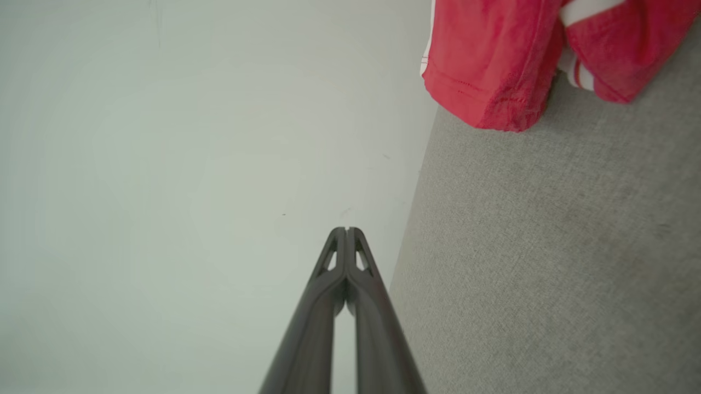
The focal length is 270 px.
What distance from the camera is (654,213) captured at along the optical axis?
108mm

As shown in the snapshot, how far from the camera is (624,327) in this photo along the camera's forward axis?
11.3 cm

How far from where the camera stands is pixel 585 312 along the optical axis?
0.132 metres

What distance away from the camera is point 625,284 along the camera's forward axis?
11.5cm

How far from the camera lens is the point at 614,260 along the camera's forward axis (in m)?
0.121

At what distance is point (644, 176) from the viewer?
11.3 cm

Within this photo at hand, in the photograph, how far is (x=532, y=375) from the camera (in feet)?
0.518

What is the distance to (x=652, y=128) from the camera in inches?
4.41
